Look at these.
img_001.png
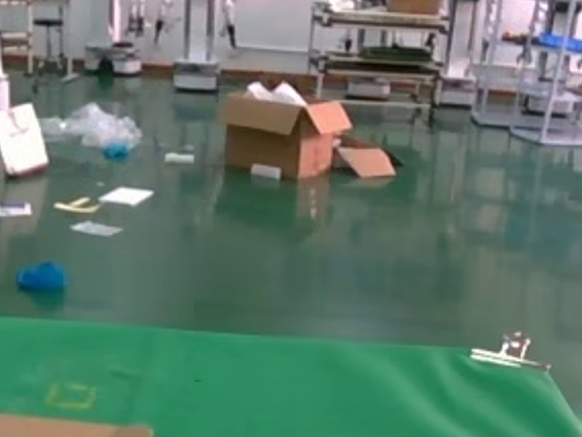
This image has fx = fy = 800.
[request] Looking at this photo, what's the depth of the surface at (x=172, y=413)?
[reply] 66 cm
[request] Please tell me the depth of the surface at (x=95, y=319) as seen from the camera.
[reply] 251 cm
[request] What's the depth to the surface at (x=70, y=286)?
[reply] 266 cm
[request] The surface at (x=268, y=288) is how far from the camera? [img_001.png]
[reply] 278 cm
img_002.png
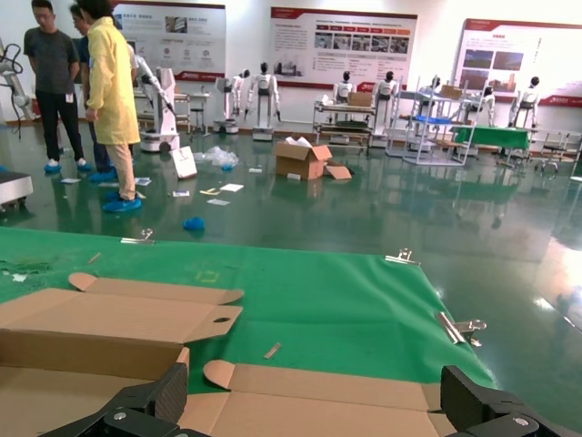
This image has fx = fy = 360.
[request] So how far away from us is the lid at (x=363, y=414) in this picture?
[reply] 40 cm
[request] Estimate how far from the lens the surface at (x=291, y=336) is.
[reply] 53 cm
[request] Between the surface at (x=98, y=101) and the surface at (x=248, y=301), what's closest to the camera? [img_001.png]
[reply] The surface at (x=248, y=301)
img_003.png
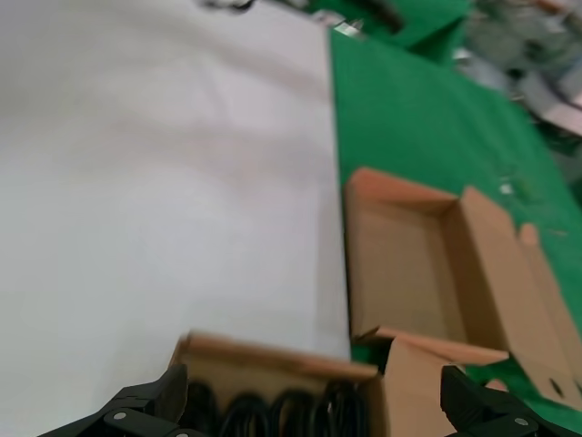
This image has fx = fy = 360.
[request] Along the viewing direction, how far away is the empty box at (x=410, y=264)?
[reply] 51 cm
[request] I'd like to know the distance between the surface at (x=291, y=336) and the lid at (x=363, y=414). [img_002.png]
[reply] 16 cm
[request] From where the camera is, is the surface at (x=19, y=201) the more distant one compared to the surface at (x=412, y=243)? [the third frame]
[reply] No
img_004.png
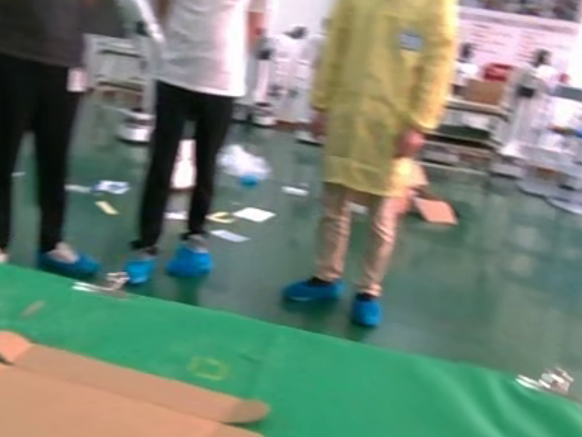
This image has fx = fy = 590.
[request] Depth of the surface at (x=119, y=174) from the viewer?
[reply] 425 cm
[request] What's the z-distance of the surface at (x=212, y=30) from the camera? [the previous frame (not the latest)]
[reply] 65 cm
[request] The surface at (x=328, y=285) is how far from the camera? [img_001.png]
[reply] 286 cm
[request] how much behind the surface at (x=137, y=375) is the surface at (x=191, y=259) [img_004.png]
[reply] 209 cm
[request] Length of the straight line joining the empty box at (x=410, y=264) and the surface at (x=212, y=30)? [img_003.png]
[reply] 54 cm
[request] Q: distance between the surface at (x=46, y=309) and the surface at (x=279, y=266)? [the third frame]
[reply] 23 cm
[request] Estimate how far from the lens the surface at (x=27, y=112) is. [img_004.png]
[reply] 210 cm
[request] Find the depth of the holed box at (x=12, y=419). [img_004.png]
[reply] 45 cm
